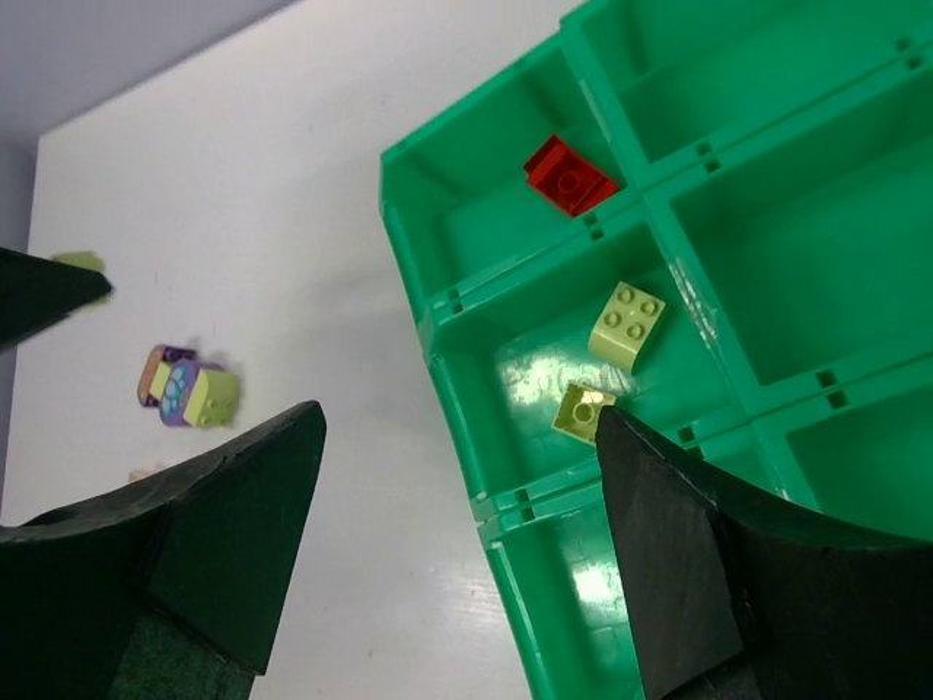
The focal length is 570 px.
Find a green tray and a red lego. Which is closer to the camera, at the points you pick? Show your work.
Green tray: pixel (760, 130), depth: about 26.4 cm
Red lego: pixel (575, 185), depth: about 35.0 cm
Comparison: 26.4 < 35.0
Answer: green tray
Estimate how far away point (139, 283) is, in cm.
61.2
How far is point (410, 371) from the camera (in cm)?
43.4
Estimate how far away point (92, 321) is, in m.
0.645
